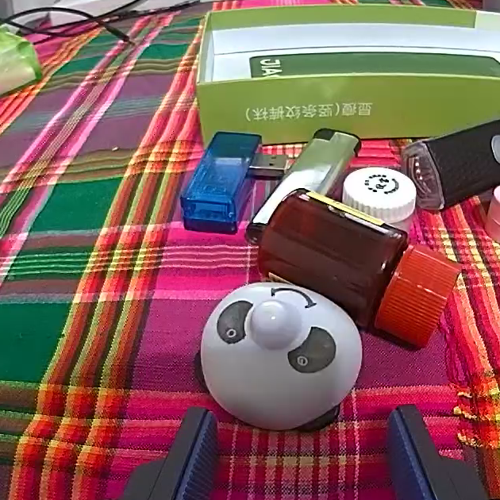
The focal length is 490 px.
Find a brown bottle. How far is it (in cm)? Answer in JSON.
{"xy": [317, 244], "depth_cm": 13.6}
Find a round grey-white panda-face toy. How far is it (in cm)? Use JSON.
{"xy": [282, 355], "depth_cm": 12.3}
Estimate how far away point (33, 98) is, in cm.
29.9
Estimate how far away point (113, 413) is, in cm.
13.0
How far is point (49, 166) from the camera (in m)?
0.225
